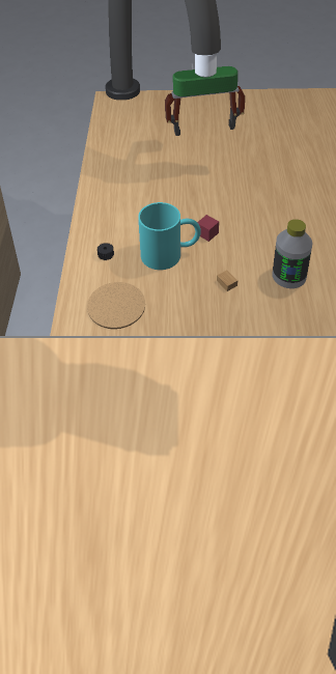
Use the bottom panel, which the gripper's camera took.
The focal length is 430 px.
> distance from pixel (14,640) to pixel (33,575)?
[A] 8.9 centimeters [B] 5.1 centimeters
B
> How far does pixel (5,356) lie from the point of view of this shot?
[A] 20.0 centimeters [B] 12.1 centimeters
A
> Report the depth value at pixel (136,432).
[A] 21.4 centimeters [B] 10.0 centimeters
A
> What distance is pixel (174,517) from the camera at?
[A] 16.0 centimeters [B] 23.1 centimeters [C] 11.1 centimeters
B
